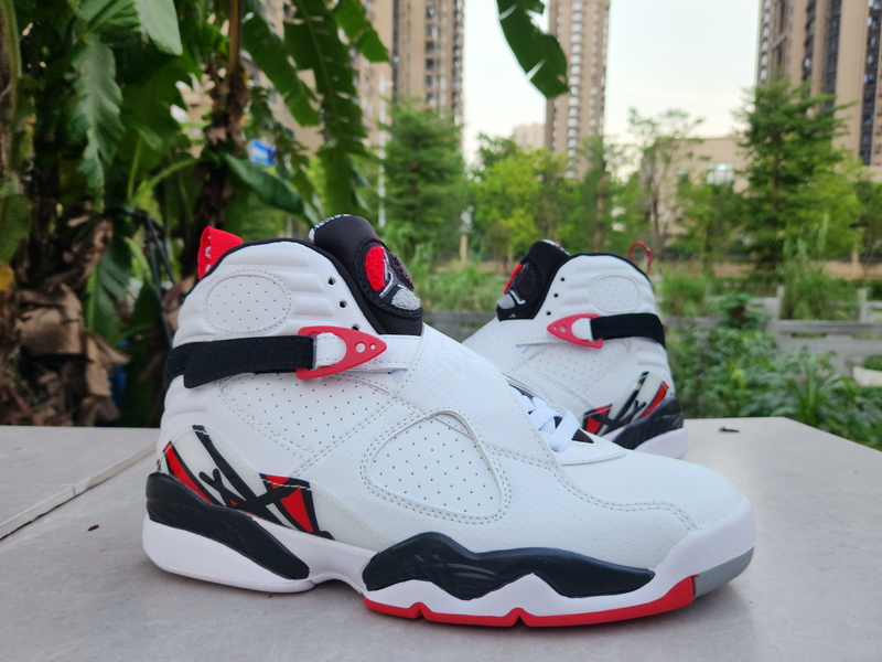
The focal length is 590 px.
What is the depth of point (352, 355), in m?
0.26
